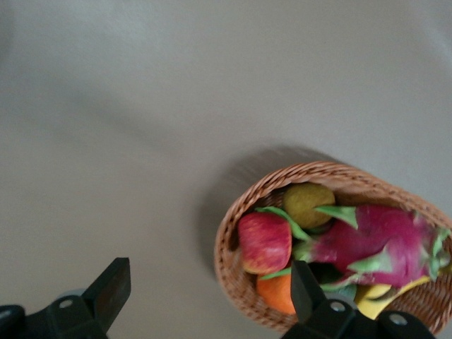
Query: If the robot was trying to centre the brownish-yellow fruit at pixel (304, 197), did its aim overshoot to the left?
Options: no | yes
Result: yes
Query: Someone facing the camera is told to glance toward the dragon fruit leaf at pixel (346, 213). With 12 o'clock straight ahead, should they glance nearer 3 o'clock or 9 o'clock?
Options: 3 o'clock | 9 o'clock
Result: 9 o'clock
